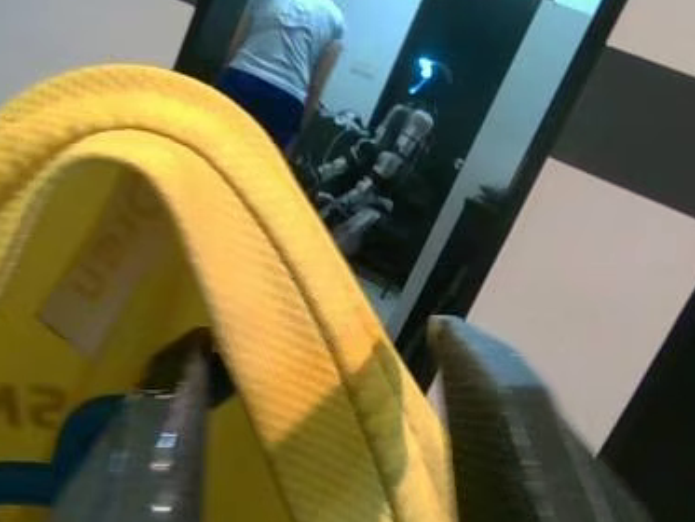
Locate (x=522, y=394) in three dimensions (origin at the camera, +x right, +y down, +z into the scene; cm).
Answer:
(2.0, 1.5, 8.9)

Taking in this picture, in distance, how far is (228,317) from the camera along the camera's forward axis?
10.0cm

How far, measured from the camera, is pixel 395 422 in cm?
10.6

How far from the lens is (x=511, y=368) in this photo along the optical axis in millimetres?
95

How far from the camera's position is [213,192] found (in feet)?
0.342

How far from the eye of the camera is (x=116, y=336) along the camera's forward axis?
4.99 inches

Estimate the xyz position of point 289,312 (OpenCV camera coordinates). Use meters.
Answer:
(-0.008, 0.007, 0.103)

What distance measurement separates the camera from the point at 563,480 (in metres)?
0.078

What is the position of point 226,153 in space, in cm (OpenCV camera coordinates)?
(-1.8, -1.6, 10.8)

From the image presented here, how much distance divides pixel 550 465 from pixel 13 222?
74 mm

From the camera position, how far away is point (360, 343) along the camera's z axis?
10.7 centimetres

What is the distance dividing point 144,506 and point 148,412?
1.4 centimetres

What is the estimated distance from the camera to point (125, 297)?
12.2 cm

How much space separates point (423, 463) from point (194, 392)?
0.038 metres

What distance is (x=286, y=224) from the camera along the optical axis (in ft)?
0.350

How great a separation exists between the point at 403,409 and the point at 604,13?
4.148 feet
